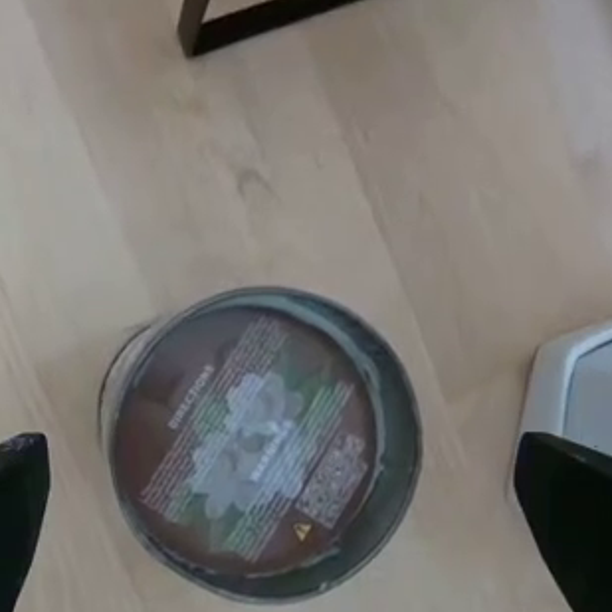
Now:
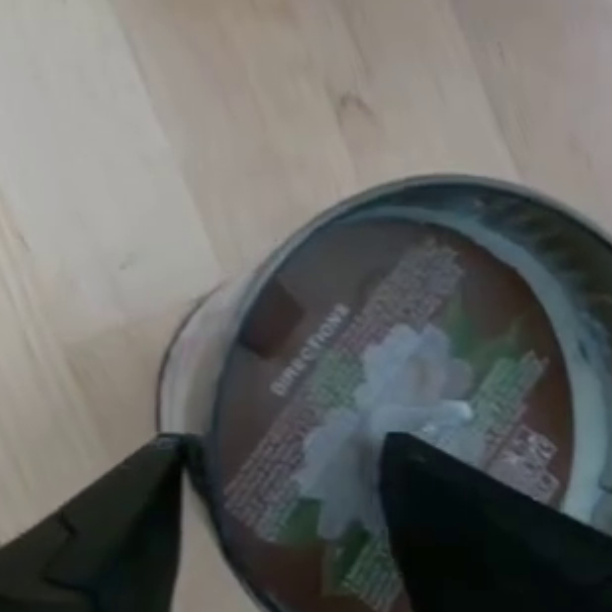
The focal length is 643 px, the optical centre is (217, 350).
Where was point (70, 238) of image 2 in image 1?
[38, 283]
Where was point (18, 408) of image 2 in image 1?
[2, 410]
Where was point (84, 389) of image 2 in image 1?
[50, 395]
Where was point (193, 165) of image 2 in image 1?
[130, 226]
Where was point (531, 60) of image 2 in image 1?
[390, 140]
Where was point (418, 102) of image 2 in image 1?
[303, 174]
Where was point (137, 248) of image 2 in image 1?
[89, 289]
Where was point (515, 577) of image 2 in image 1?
on the gripper
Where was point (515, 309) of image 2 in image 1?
[321, 351]
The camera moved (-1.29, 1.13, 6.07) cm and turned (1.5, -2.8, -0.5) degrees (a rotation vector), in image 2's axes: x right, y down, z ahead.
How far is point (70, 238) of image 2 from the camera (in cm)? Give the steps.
Same point in image 1: (38, 283)
Lens distortion: small
Without the rotation = (38, 283) rotated by (-1.5, 2.8, 0.5) degrees = (72, 299)
Parallax in y = 299 - 238 = 61 px
Pixels from centre = 299 - 350 = -51 px
Depth = (focal length × move down - pixels from centre × move ahead) / parallax = (643 × 1.13 - (-51) × 6.07) / 61 = (726.59 - (-309.57)) / 61 = 1036.16 / 61 = 17.0 cm
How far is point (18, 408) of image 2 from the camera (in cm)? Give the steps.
Same point in image 1: (2, 410)
Lens distortion: small
Without the rotation = (2, 410) rotated by (-1.5, 2.8, 0.5) degrees = (35, 424)
Parallax in x = 35 - 18 = 17 px
Pixels from centre = 35 - 217 = -182 px
Depth = (focal length × move right - pixels from centre × move ahead) / parallax = (643 × (-1.29) - (-182) × 6.07) / 17 = (-829.47 - (-1104.74)) / 17 = 275.27 / 17 = 16.2 cm
